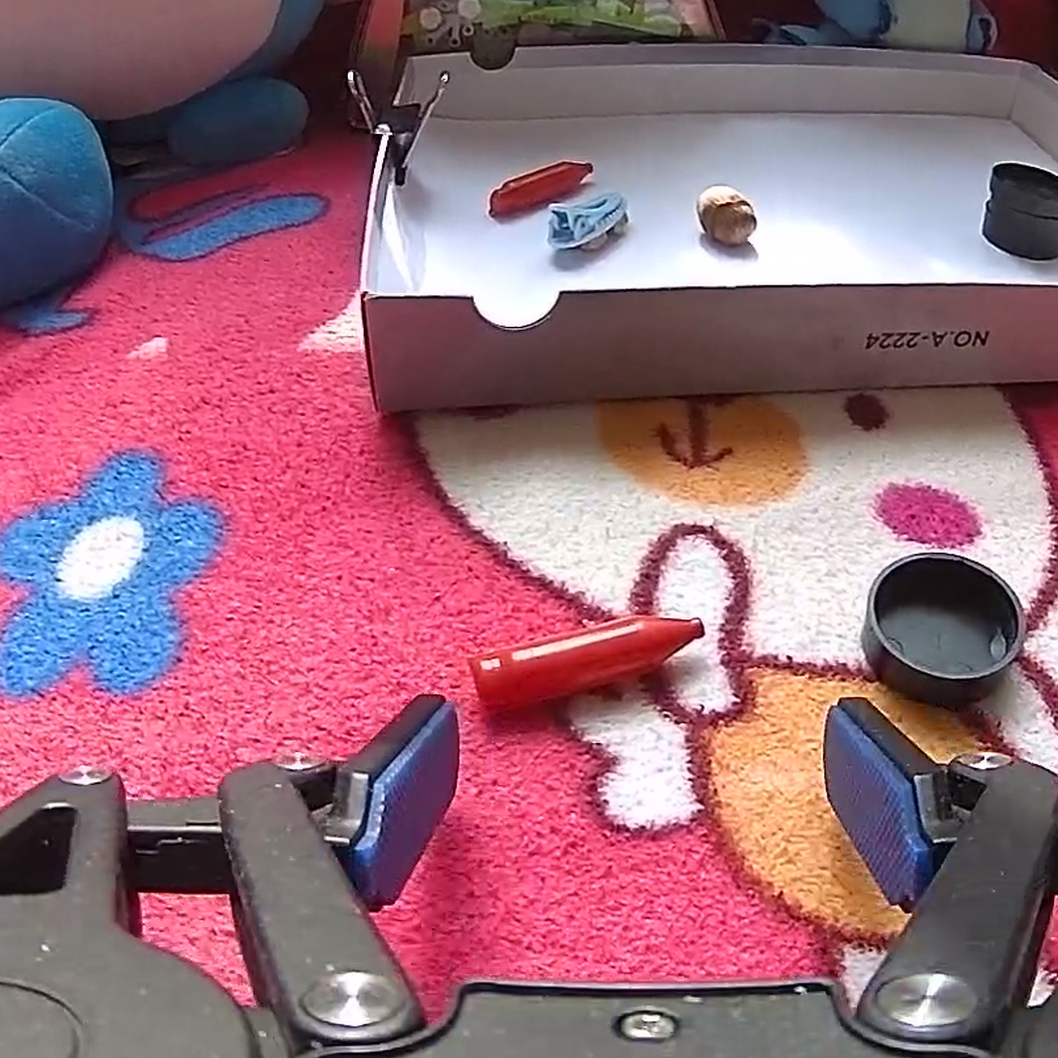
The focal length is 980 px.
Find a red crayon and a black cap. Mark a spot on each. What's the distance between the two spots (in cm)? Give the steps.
Red crayon: at (561, 667), depth: about 18.2 cm
Black cap: at (940, 613), depth: about 20.2 cm
Offset in the image plane: about 7.9 cm
Depth offset = 20.2 - 18.2 = 2.0 cm
Total distance = sqrt(offset in the image plane^2 + depth offset^2) = sqrt(7.9^2 + 2.0^2) = 8.1 cm
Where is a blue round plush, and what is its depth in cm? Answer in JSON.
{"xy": [13, 187], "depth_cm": 26.3}
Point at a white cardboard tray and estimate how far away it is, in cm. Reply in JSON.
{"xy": [932, 293], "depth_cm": 24.6}
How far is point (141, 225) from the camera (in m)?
0.338
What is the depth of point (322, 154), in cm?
39.0
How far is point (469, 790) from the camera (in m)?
0.171
